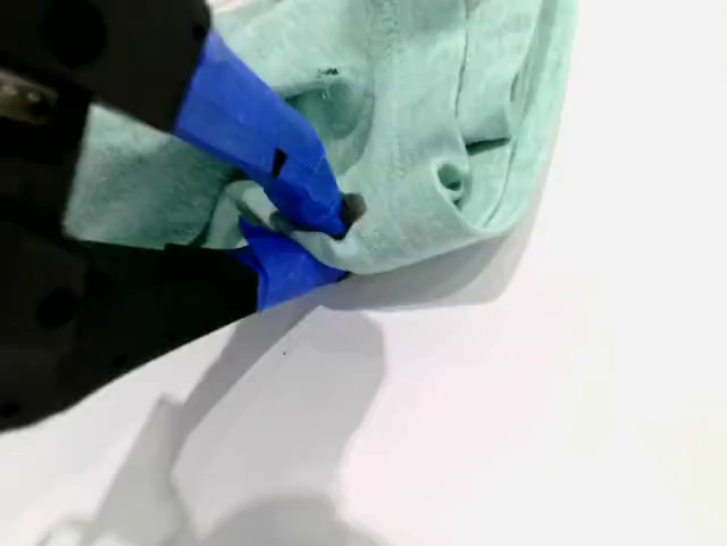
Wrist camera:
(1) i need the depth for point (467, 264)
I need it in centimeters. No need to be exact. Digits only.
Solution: 14
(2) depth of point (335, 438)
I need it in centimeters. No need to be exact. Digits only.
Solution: 13
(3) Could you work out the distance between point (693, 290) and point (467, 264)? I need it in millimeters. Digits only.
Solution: 54
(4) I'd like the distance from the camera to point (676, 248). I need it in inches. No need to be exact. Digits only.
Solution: 5
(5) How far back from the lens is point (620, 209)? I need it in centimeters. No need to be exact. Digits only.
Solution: 13
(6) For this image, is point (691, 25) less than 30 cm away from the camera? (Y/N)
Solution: Y.
